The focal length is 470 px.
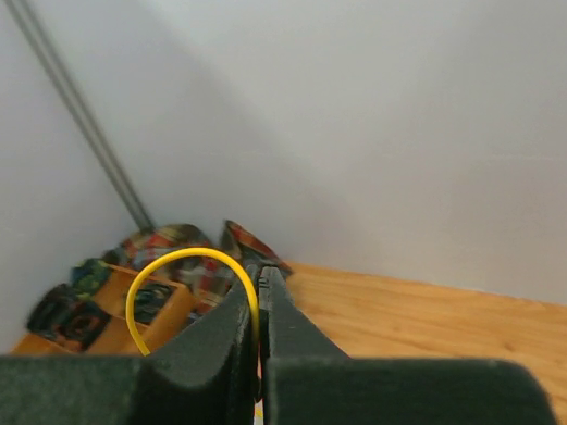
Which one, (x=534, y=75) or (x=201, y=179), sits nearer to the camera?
(x=534, y=75)

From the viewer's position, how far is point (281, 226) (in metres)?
0.822

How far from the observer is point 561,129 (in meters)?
0.492

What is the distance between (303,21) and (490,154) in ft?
0.893

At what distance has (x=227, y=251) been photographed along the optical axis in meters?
0.882

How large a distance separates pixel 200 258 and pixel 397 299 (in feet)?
1.199

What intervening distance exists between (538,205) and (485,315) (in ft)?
0.593

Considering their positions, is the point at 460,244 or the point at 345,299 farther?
the point at 345,299

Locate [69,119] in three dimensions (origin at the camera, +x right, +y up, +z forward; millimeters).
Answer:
(-400, 174, 869)

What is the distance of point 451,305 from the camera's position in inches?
26.96

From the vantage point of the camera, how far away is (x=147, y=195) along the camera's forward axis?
97.1 centimetres

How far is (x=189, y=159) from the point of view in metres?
0.827

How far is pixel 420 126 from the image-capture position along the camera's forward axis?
1.870ft

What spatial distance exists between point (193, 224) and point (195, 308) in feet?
0.715

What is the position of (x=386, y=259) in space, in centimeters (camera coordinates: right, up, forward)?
(16.5, -7.5, 74.5)

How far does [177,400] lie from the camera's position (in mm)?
43

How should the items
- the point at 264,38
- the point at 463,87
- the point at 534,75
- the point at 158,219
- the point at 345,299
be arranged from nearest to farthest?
the point at 534,75, the point at 463,87, the point at 264,38, the point at 345,299, the point at 158,219

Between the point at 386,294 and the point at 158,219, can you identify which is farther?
the point at 158,219

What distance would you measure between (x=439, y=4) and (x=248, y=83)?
27.8 cm

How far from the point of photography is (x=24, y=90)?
79.8cm

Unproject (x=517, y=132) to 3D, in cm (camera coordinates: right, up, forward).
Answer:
(25.9, 8.9, 51.7)

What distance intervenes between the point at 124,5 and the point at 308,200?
39.8 centimetres

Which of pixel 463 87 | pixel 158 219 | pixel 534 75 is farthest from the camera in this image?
pixel 158 219
